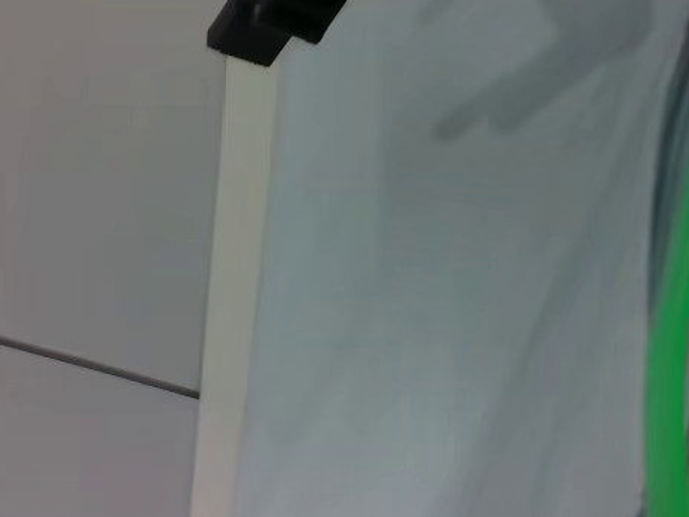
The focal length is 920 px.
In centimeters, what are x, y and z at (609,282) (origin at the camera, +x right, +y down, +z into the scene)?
(7.8, 0.7, 27.7)

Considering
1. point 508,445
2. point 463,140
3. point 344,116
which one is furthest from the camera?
point 344,116

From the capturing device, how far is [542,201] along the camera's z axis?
301 mm

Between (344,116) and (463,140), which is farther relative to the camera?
(344,116)

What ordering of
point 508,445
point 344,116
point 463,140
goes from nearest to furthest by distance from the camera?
point 508,445 < point 463,140 < point 344,116

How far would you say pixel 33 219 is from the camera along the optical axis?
37.9 centimetres

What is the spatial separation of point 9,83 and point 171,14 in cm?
11.2

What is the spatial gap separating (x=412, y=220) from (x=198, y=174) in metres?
0.152

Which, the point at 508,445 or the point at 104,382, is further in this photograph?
the point at 104,382

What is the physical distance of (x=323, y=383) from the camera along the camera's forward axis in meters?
0.354

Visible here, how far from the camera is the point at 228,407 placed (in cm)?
39.8

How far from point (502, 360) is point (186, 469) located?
172 millimetres

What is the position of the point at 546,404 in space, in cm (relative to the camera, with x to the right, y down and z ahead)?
(5.9, 4.3, 27.5)

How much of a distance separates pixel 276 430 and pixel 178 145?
0.160m

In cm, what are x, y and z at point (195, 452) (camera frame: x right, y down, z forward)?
(-6.6, 8.6, 40.6)

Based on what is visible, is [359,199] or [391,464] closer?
[391,464]

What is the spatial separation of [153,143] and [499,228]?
19.9 cm

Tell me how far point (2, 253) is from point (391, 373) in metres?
0.164

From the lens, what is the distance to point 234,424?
1.284 ft

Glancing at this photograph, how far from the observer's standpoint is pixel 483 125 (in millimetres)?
329

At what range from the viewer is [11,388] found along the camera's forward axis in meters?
0.352

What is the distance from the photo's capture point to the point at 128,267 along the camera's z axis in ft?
1.338

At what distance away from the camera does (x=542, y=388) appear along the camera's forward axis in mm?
278
